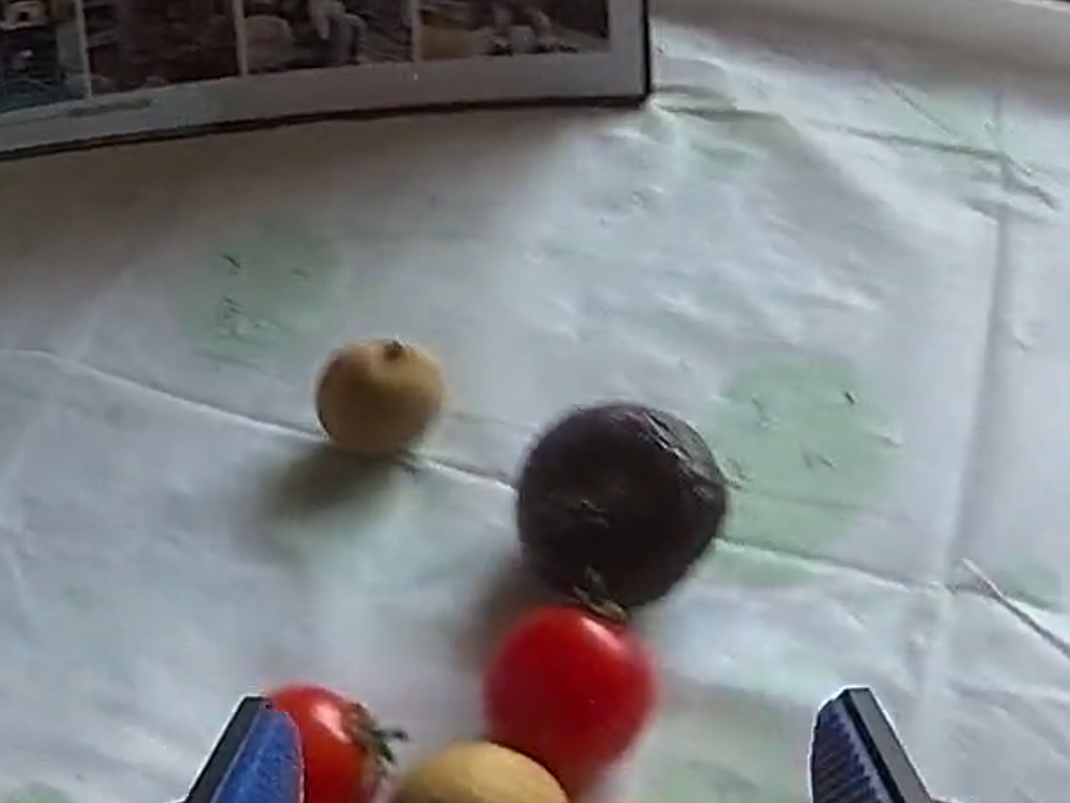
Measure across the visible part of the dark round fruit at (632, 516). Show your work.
Physical span ≈ 4.0 cm
Edge pixels: (518, 469), (710, 548)
Span in the image = √((710 − 518)² + (548 − 469)²) = 208 px
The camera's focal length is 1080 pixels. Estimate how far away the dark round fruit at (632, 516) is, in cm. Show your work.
Depth = focal length × physical span ÷ span in the image = 1080 × 4.0 ÷ 208 = 20.8 cm
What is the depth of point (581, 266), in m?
0.294
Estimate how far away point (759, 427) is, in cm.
24.2
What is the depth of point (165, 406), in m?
0.259
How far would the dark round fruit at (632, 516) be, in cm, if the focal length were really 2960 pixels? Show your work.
Depth = focal length × physical span ÷ span in the image = 2960 × 4.0 ÷ 208 = 56.9 cm
